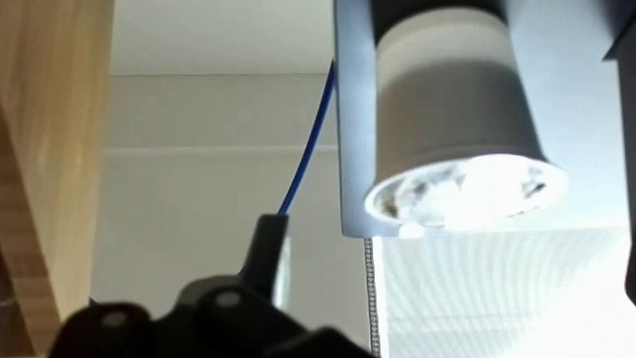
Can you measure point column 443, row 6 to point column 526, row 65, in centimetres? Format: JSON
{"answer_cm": 4.3}
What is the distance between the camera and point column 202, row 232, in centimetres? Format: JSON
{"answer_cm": 75.8}
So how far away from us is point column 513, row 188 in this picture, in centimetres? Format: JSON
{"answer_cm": 15.3}
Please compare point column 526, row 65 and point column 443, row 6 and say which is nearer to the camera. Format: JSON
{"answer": "point column 443, row 6"}
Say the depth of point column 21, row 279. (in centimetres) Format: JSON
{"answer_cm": 13.5}
